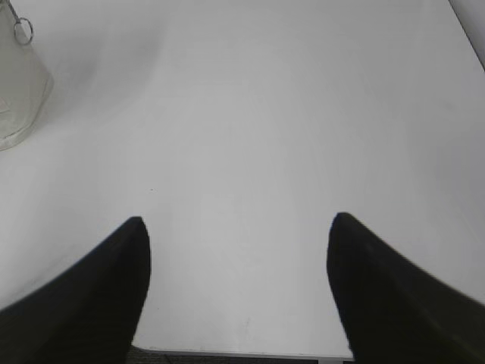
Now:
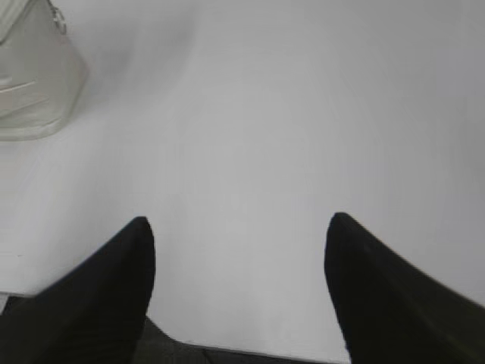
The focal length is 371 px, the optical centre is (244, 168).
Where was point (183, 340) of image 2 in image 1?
[146, 347]
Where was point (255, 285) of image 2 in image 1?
[219, 288]
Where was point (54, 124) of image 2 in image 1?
[16, 134]
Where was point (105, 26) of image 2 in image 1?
[71, 39]
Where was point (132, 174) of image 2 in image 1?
[97, 182]
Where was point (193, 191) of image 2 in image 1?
[158, 198]
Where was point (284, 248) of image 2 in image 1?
[248, 251]
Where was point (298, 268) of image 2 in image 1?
[262, 270]
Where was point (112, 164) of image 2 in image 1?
[76, 173]
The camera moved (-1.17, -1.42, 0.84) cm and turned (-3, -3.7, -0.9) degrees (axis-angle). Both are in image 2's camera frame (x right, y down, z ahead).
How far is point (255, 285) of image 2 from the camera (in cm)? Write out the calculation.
In image 1: (219, 288)
Lens distortion: small
With the camera's turn undone = (219, 288) rotated by (3, 3.7, 0.9) degrees = (242, 266)
Disparity in y = 266 − 285 = -19 px
Pixels from centre = 266 − 168 = 98 px
Depth = (focal length × move down − pixels from centre × move ahead) / disparity = (371 × (-1.42) − 98 × 0.84) / (-19) = (-526.82 − 82.32) / (-19) = -609.14 / (-19) = 32.1 cm
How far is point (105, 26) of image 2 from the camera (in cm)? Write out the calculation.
In image 1: (71, 39)
Lens distortion: small
With the camera's turn undone = (71, 39) rotated by (3, 3.7, 0.9) degrees = (98, 18)
Disparity in y = 18 − 26 = -8 px, too small to triangulate
Estimated depth ≈ 51.1 cm
